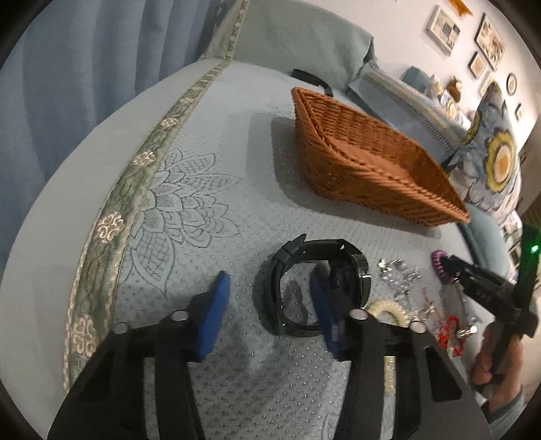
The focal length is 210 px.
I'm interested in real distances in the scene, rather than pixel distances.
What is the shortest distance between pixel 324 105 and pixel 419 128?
19.10 inches

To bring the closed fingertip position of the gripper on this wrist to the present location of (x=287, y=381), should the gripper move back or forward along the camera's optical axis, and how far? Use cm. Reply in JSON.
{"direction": "back", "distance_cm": 3.4}

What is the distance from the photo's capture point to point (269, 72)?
0.650 m

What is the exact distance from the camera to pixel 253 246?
0.149m

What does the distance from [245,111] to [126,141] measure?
0.603ft

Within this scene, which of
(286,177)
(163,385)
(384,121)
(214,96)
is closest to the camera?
(163,385)

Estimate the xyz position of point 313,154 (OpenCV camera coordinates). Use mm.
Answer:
(36, -58, 167)

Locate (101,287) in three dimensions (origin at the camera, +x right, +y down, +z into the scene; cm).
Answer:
(-10.9, 4.1, 9.7)

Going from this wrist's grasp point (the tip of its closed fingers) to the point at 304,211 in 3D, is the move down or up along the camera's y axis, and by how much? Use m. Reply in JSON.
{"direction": "up", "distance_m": 0.046}

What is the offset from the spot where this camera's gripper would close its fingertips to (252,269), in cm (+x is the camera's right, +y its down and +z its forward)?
(-1.1, -0.4, 0.7)

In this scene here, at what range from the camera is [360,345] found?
0.055m

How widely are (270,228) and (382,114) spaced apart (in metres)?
0.787

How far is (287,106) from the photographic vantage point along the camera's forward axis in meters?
0.357

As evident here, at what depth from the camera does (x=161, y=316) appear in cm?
10.1

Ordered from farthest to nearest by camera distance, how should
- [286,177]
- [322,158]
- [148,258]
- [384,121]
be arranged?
[384,121], [286,177], [322,158], [148,258]

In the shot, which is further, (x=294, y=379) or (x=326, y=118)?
(x=326, y=118)

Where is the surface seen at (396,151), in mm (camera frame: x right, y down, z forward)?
(229, -131, 310)

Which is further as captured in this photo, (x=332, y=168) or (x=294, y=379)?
(x=332, y=168)

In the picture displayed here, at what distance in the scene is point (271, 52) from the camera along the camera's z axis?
0.736 metres

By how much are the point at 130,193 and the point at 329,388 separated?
8.22 inches

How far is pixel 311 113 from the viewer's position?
181 millimetres

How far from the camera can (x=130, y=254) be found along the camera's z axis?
0.385ft

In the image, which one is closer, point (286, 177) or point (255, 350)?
point (255, 350)

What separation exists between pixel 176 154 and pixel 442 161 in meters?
0.628

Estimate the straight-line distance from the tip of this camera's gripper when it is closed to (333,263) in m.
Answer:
0.044

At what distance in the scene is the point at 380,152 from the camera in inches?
12.10

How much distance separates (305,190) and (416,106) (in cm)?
68.7
